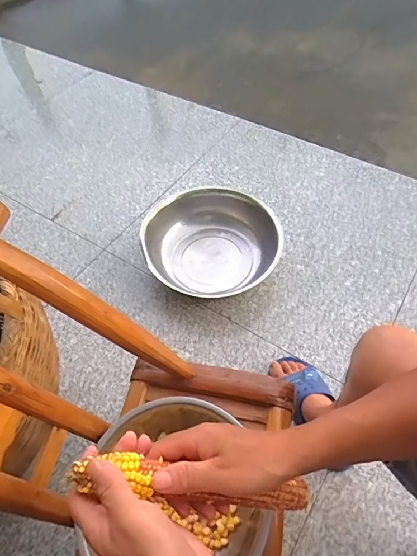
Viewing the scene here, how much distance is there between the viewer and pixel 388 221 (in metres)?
1.203

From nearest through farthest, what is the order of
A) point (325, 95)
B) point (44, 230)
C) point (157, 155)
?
point (44, 230)
point (157, 155)
point (325, 95)

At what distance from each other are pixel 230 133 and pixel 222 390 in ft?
3.797

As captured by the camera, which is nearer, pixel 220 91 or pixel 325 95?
pixel 325 95

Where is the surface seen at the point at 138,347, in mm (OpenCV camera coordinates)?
(-93, 93, 520)

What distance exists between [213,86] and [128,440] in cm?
189.8

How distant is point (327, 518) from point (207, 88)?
6.153 feet

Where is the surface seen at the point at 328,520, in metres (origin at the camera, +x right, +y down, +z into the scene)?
(0.233, 0.468, 0.752)

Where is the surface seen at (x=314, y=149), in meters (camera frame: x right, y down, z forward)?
(0.383, -0.466, 1.408)

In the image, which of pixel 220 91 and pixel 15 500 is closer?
pixel 15 500

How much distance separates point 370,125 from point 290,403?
5.000 ft

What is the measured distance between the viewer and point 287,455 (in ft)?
1.125

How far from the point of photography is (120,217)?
1263 millimetres

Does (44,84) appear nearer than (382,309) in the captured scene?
No

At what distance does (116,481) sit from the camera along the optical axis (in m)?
0.314

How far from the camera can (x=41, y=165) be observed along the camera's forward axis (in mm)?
1419

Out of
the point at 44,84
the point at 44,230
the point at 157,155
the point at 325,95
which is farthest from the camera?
the point at 44,84

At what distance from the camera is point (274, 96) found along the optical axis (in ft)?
5.445

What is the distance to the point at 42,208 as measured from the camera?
1.291m

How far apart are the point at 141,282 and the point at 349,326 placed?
1.885ft

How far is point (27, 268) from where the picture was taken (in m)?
0.406

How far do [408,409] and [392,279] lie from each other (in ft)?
2.600

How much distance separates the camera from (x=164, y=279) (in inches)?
38.07
